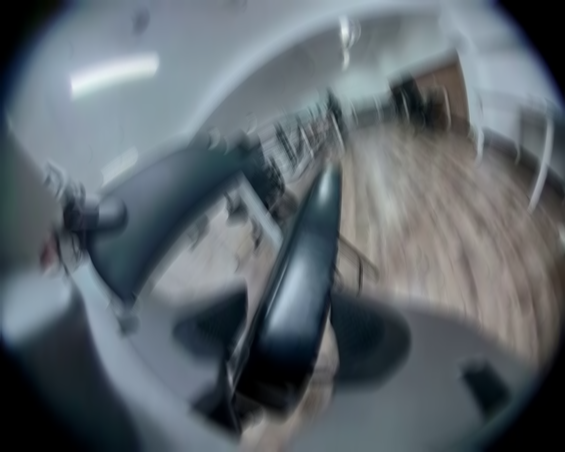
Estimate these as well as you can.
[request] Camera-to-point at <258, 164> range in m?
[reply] About 1.49 m.
